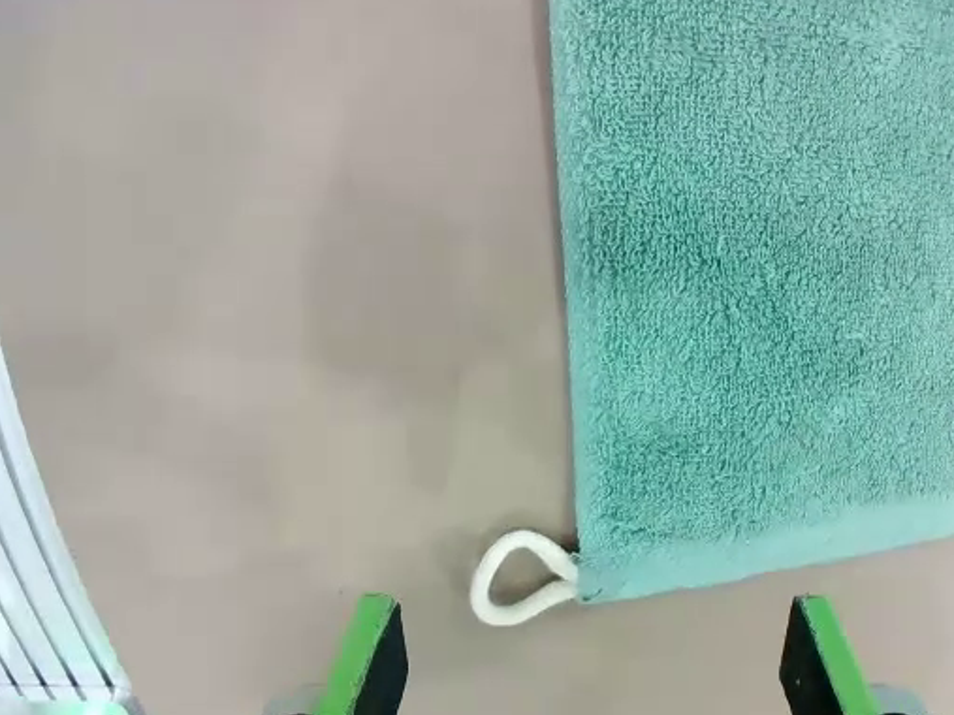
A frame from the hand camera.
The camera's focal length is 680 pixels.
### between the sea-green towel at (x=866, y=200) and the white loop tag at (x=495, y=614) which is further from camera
white loop tag

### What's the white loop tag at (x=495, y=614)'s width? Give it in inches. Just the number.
1.1

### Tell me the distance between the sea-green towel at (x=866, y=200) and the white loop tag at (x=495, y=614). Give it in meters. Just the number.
0.148

